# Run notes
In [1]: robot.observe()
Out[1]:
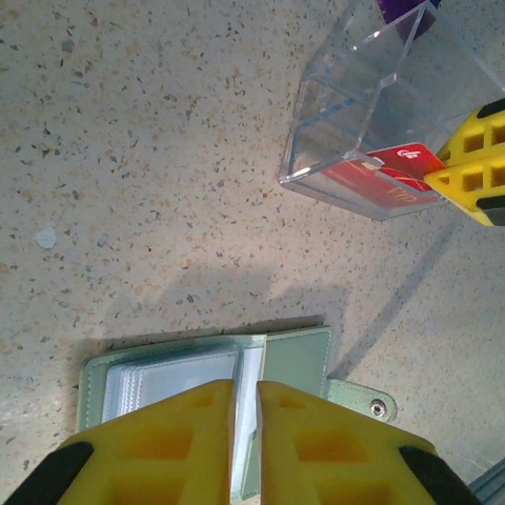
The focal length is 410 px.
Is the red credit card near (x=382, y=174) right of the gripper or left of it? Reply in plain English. Confirmed: right.
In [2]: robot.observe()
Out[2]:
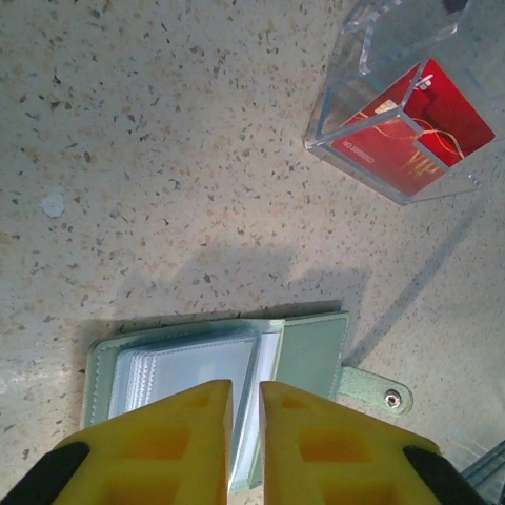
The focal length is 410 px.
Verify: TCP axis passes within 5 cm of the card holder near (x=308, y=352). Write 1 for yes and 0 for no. 0
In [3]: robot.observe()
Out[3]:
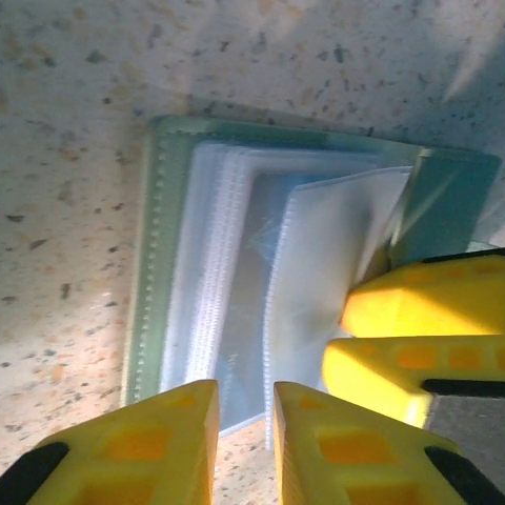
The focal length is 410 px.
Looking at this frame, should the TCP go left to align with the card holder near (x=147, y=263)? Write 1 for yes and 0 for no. 1
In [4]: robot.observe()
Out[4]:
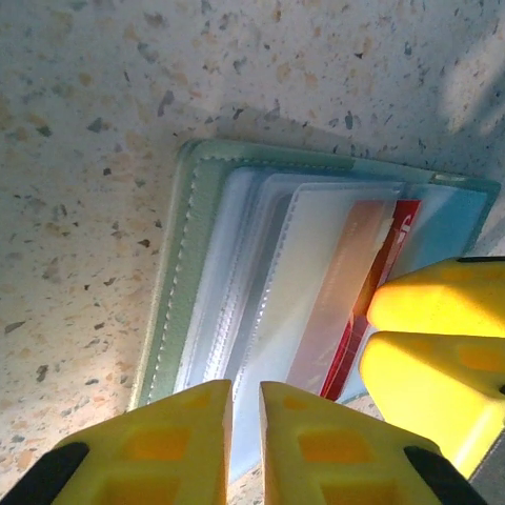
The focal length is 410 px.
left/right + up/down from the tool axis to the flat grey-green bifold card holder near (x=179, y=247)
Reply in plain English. About 1.5 cm to the left and 3.3 cm up.
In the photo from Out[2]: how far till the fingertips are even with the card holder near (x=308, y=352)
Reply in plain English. The card holder near (x=308, y=352): 11.2 cm.
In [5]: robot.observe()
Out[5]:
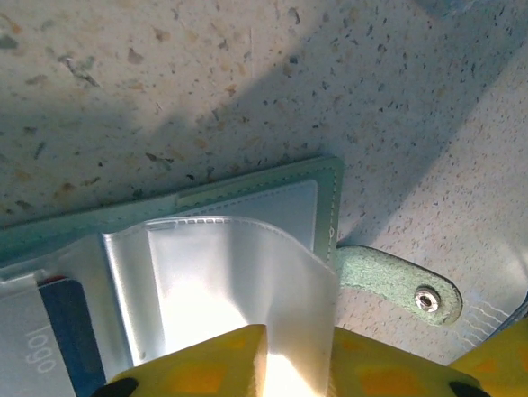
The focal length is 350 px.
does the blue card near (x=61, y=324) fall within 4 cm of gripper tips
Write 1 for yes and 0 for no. 0
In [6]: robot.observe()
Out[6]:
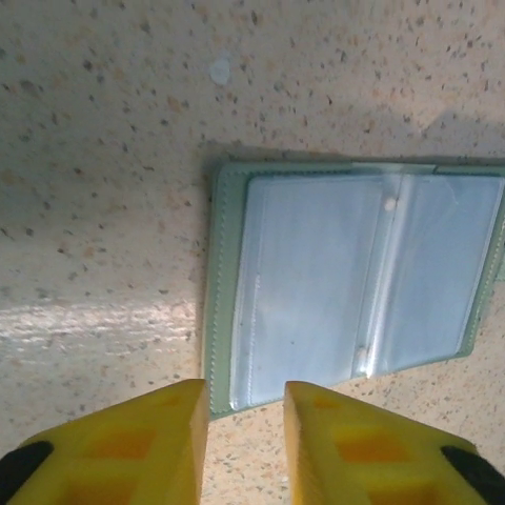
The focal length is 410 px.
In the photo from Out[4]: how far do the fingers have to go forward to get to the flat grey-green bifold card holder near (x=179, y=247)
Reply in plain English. Close to 1.3 cm.
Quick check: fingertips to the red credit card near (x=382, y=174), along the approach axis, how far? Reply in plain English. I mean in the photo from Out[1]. 14.6 cm forward.
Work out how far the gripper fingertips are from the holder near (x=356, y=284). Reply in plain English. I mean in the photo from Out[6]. About 10.0 cm from the holder near (x=356, y=284).
